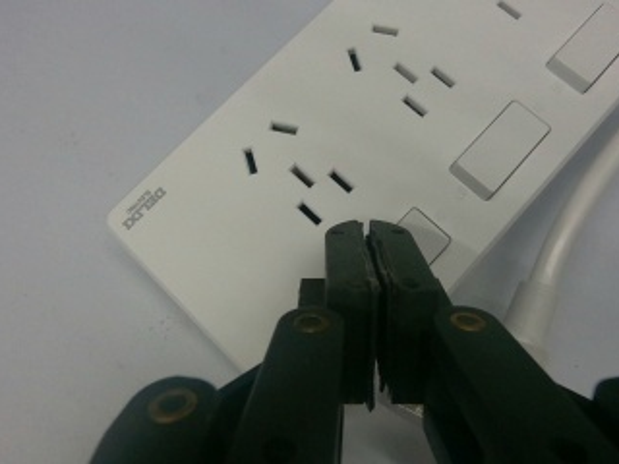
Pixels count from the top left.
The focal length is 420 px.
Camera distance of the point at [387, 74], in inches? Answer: 4.8 in
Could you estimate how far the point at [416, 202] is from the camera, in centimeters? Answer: 11.4 cm
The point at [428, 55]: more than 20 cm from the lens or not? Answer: No
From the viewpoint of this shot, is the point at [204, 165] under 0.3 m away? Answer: Yes
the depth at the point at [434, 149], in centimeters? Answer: 11.7 cm
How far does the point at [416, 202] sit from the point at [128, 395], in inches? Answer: 4.2 in
